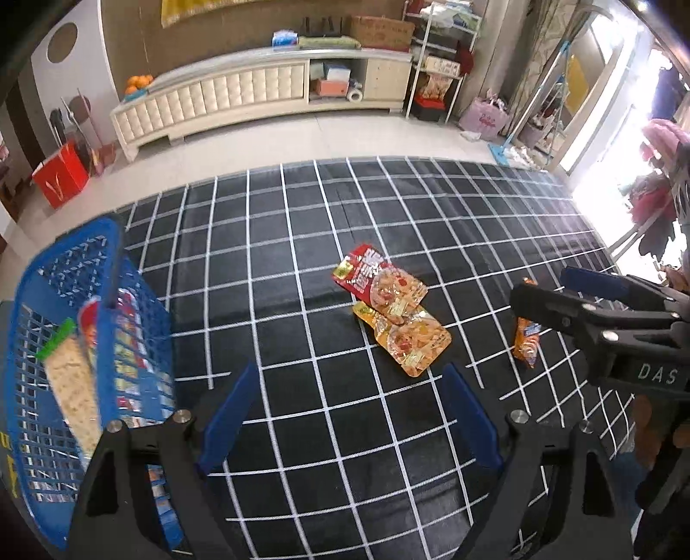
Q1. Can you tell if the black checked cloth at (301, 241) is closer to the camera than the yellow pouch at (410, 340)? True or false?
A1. false

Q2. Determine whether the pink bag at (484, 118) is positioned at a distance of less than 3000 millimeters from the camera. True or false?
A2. true

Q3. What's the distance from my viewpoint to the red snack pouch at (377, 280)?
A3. 268 millimeters

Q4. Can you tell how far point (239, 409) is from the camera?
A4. 86 millimeters

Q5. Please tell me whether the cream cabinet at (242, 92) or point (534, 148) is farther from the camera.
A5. point (534, 148)

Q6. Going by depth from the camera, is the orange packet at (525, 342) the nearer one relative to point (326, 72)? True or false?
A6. true

